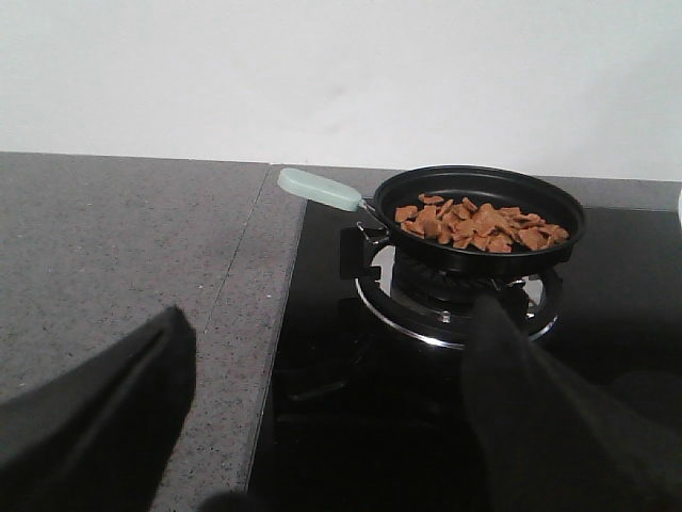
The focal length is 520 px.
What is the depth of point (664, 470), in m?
0.065
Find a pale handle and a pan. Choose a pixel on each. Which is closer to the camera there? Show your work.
Pale handle: pixel (302, 184), depth: about 38.3 cm
Pan: pixel (498, 187), depth: about 49.2 cm
Depths: 38.3 < 49.2
Closer to the camera: pale handle
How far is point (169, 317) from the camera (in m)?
0.102
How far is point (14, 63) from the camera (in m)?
0.661
